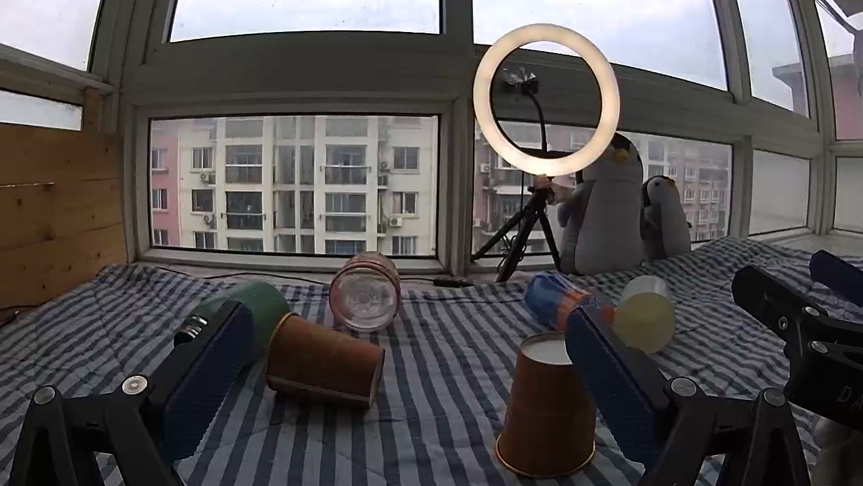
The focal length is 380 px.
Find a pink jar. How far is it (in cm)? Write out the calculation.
Pixel: (364, 292)
Edge pixels: (328, 292), (400, 292)
Size in pixels = 400 - 328 = 72 px
Physical size ≈ 8.4 cm
Distance from the camera = focal length × physical size / size in pixels = 380 × 8.4 / 72 = 44.3 cm
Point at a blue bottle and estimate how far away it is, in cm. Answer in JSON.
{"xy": [556, 302], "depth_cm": 39.4}
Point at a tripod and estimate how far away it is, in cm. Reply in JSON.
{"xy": [528, 221], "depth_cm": 63.3}
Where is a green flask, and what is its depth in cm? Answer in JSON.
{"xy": [263, 307], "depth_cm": 34.1}
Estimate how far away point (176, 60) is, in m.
0.62
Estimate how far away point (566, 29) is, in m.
0.52
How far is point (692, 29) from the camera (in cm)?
80.0
